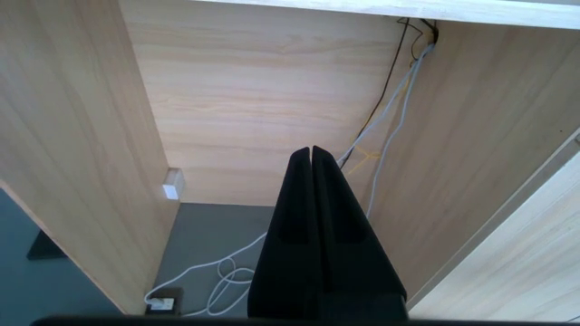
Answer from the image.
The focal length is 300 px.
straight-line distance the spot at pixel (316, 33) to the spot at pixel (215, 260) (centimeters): 78.0
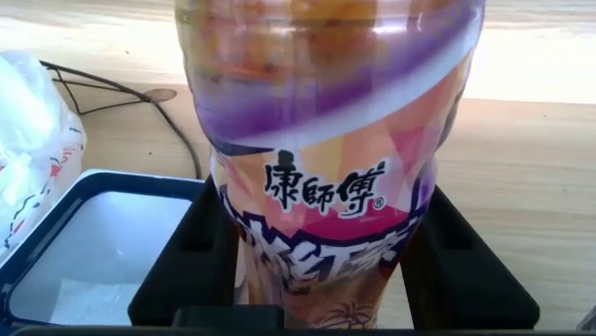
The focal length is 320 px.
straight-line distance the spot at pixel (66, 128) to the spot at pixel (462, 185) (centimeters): 35.9
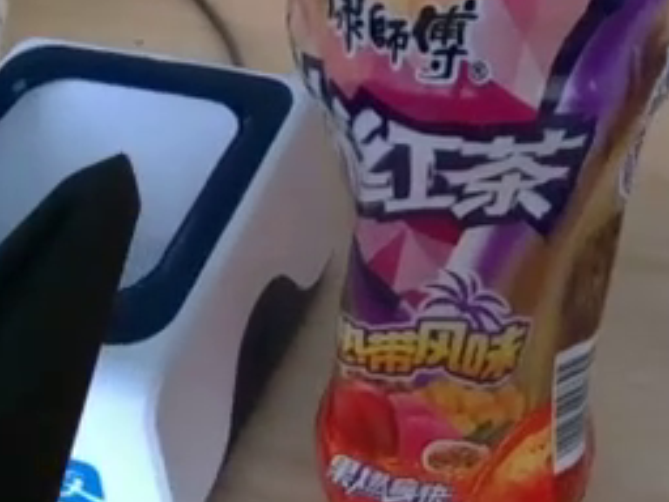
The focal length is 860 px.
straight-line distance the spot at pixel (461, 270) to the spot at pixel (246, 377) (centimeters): 10.6
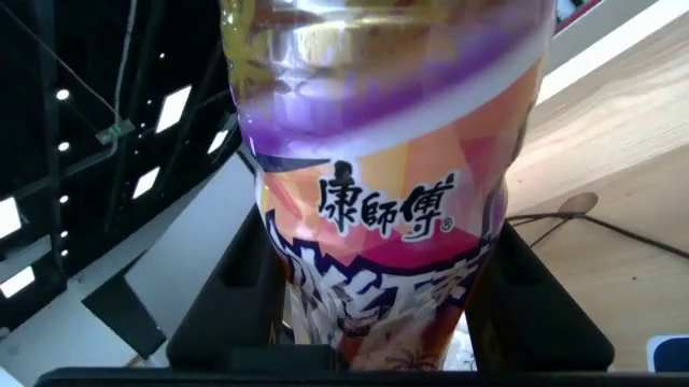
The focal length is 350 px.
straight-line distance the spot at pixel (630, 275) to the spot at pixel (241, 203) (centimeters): 56.0
